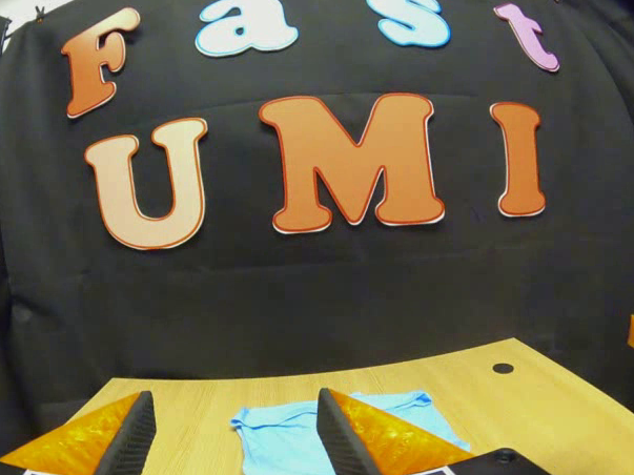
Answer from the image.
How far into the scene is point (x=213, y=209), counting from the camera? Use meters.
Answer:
roughly 0.703 meters
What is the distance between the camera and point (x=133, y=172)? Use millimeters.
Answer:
roughly 684 millimeters
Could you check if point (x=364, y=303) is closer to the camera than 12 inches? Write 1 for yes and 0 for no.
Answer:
0
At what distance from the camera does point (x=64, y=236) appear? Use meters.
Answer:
roughly 0.675 meters
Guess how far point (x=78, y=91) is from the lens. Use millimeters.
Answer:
roughly 648 millimeters
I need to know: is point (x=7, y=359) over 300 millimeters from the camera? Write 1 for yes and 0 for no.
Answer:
1
